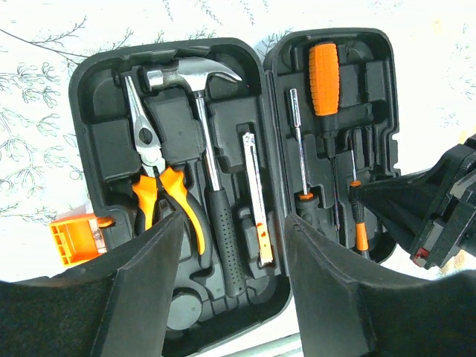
How far is the hammer at 201,111 from the end effector fingertips (metres)? Digits only.
=> 0.108
I need to center on the orange latch at 74,242. Shift left or right?
=> left
Test item: indicate whether the small screwdriver at 359,227 is located left or right of the gripper.
=> right
If I'm looking through this camera, how far away is the orange latch at 74,242 (metres)? Digits only.
=> 0.217
